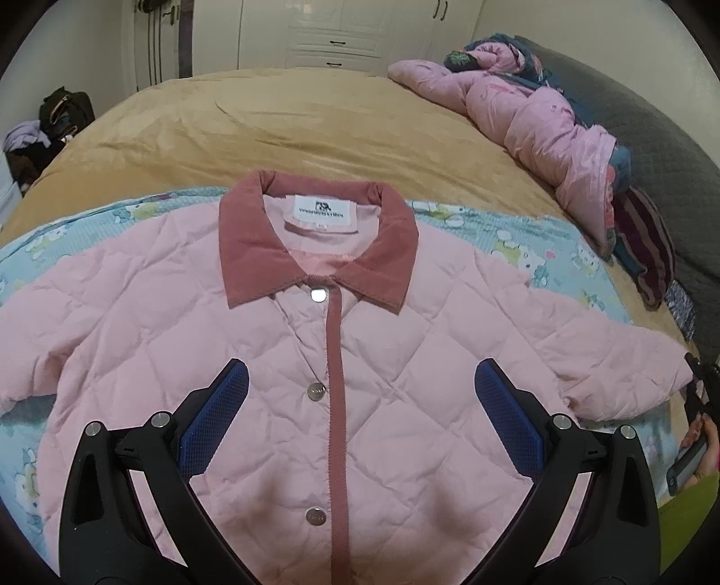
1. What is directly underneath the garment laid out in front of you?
A light-blue cartoon-print sheet
2. As seen in the photo, which lies farther from the camera: the crumpled pink quilt @ (531,117) or the light-blue cartoon-print sheet @ (531,243)? Answer in a sentence.
In this photo, of the crumpled pink quilt @ (531,117) and the light-blue cartoon-print sheet @ (531,243), the more distant one is the crumpled pink quilt.
3. Now determine: the tan bedspread @ (293,121) or the pink quilted jacket @ (405,360), which is farther from the camera? Answer in a sentence.
When the tan bedspread @ (293,121) and the pink quilted jacket @ (405,360) are compared by camera distance, the farther is the tan bedspread.
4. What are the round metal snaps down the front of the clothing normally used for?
Fastening the front closed
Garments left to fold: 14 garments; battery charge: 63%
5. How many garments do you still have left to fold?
You have 14 garments left to fold.
6. How far does the camera sit from the rose collar @ (252,251) (centimeters)? Answer in a sentence.
The estimated depth of the rose collar @ (252,251) from the camera is 25 cm.
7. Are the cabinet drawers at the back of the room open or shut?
The cabinet drawers are shut.
